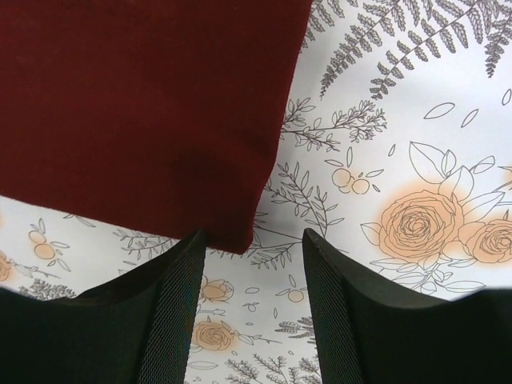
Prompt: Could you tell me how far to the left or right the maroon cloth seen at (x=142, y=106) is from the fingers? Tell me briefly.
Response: Approximately 5.0 cm to the left.

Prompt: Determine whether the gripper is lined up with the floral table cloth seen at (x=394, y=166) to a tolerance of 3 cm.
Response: nope

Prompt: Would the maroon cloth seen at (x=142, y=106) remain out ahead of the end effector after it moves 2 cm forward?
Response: yep

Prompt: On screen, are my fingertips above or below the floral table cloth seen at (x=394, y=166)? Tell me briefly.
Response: In the image, the fingertips are below the floral table cloth seen at (x=394, y=166).

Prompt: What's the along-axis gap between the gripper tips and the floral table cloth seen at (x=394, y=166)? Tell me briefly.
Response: 2.2 cm more.

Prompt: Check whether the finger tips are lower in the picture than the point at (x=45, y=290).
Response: Nope.

